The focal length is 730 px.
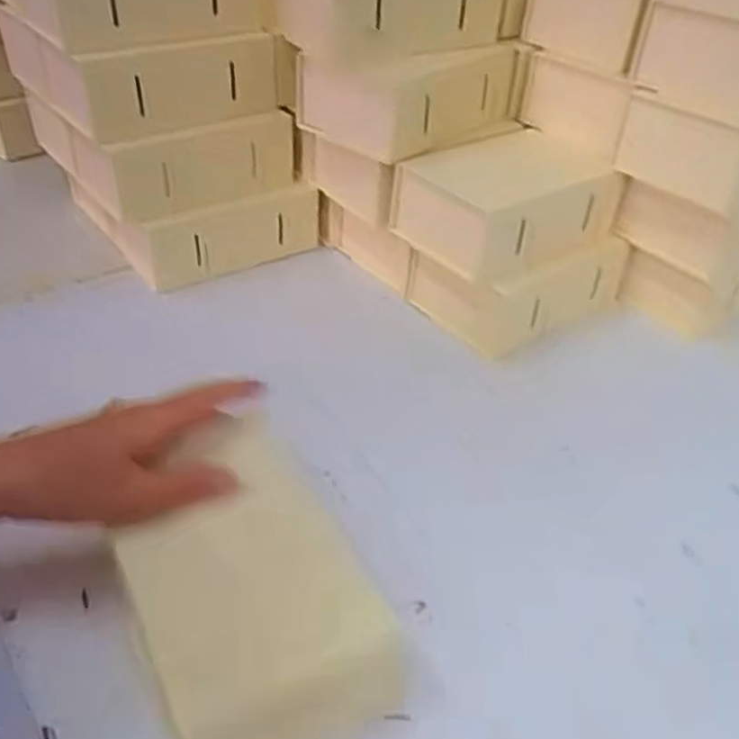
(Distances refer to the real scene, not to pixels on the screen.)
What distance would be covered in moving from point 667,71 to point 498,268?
0.606 feet

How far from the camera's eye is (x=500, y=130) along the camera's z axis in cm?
61.0

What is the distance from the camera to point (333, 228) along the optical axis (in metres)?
0.660

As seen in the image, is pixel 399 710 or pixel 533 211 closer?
pixel 399 710

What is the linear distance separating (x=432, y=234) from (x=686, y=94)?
20.1 cm

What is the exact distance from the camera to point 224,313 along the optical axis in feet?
1.984

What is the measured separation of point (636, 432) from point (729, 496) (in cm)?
6.8

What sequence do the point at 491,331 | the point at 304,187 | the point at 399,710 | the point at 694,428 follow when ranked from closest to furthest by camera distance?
the point at 399,710, the point at 694,428, the point at 491,331, the point at 304,187

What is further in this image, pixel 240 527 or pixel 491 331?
pixel 491 331

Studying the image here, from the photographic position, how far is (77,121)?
21.63 inches

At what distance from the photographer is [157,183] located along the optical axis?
0.572 metres

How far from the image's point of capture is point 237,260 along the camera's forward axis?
634 millimetres

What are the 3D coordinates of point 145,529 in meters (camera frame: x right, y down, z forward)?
(-0.107, 0.076, 0.345)

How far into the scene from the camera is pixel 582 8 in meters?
0.570

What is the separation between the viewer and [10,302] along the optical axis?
58.2 cm

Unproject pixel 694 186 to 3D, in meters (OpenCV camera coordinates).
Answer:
(0.234, -0.132, 0.524)

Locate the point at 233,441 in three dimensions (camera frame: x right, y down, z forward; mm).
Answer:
(-77, 41, 412)

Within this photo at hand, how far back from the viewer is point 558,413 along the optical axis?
50.5 cm

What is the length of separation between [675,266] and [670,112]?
0.395 feet

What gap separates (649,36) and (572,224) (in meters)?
0.141

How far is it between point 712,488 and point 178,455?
0.335 metres

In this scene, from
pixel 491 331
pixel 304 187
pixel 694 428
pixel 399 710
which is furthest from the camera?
pixel 304 187

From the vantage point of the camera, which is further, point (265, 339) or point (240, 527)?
point (265, 339)
